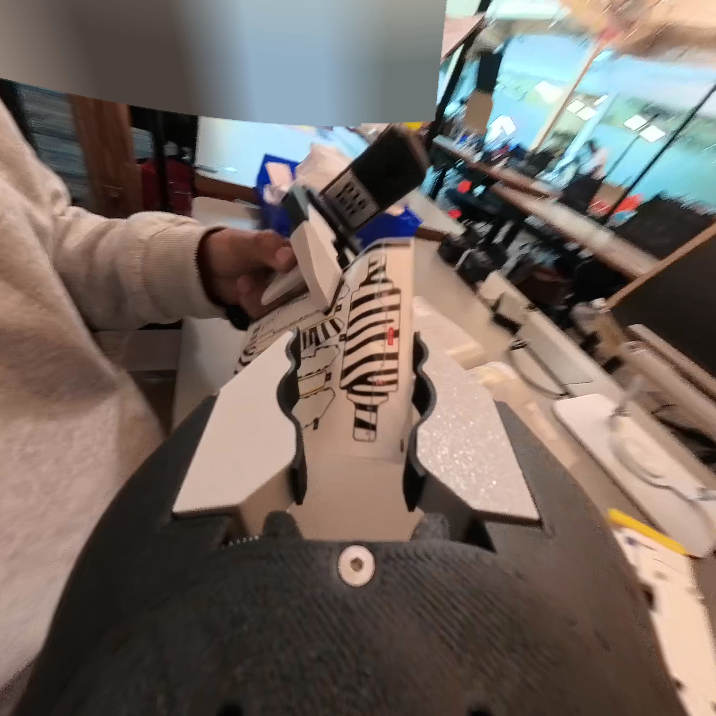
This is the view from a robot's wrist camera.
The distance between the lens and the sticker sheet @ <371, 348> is 12 centimetres.
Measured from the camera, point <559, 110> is 478 centimetres away.
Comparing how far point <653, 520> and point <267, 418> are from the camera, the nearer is point <267, 418>.
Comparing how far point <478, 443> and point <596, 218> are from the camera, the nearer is point <478, 443>.
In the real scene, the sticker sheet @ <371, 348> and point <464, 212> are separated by 323 centimetres, point to point.
